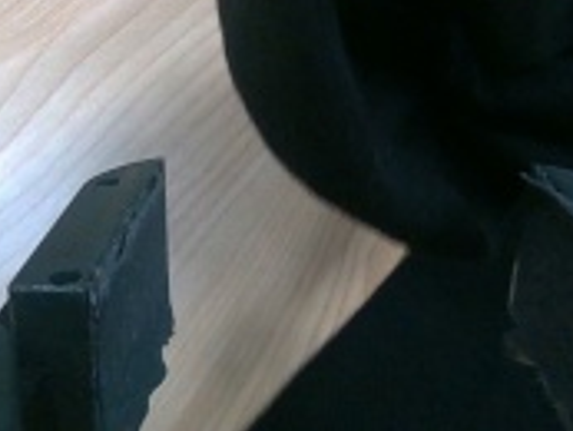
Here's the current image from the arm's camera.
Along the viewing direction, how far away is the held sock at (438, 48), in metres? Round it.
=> 0.11
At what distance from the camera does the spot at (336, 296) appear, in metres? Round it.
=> 0.20
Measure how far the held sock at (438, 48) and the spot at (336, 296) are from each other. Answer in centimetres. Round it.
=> 10
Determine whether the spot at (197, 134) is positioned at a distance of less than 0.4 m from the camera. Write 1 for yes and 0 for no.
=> 1
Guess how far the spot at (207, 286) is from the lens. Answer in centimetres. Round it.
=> 19
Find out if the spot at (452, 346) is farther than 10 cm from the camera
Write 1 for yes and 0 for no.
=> 1
